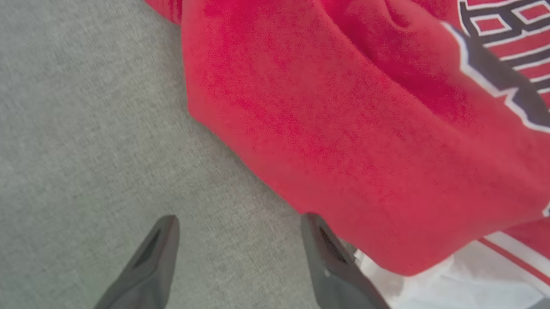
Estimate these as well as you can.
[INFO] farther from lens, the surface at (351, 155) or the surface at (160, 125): the surface at (160, 125)
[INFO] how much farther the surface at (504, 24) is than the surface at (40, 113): 2.5 centimeters
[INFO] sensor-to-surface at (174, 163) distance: 16.5 centimeters
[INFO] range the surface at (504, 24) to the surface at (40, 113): 25.9 centimeters
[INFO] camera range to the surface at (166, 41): 17.4 centimeters
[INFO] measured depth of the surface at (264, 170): 15.2 centimeters
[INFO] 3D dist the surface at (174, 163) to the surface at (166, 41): 7.1 centimeters
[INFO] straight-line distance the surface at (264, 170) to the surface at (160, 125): 6.4 centimeters
